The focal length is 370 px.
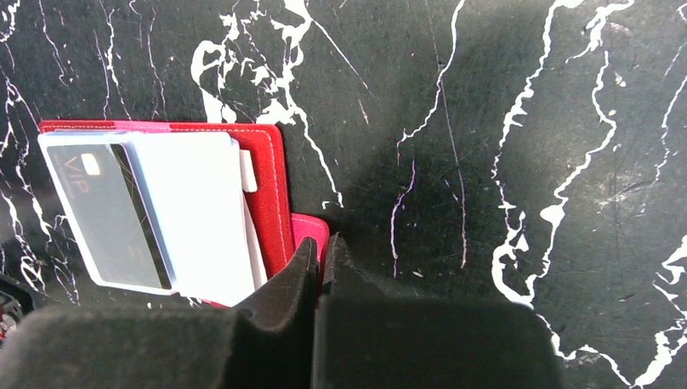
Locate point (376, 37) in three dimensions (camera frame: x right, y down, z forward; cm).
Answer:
(1.1, -5.4, 12.8)

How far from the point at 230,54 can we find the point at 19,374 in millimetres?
144

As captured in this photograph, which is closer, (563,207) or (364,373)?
(364,373)

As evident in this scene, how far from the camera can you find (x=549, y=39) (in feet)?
0.358

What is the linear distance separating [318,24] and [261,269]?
4.49 inches

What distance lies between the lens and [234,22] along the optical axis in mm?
146

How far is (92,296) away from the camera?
27.3 cm

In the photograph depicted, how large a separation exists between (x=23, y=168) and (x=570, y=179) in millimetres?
313

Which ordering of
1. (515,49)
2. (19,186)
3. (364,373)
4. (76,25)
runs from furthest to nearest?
(19,186) > (76,25) > (515,49) > (364,373)

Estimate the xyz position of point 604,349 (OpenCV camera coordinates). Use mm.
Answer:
(99, 59, 137)

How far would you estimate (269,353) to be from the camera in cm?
4.7

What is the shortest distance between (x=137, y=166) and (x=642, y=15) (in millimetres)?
199

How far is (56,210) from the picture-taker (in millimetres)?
247

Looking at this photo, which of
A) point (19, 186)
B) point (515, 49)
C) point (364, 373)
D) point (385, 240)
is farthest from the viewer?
point (19, 186)

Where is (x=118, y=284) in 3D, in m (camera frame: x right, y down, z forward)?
(-0.136, 0.055, 0.220)

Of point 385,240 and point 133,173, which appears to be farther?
point 133,173

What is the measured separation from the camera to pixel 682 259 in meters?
0.117

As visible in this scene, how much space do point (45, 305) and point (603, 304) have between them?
399 mm

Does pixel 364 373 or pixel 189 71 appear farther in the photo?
pixel 189 71

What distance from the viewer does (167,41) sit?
6.35 inches

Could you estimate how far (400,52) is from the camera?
126 millimetres

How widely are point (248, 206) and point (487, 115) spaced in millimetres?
108

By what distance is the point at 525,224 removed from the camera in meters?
0.132
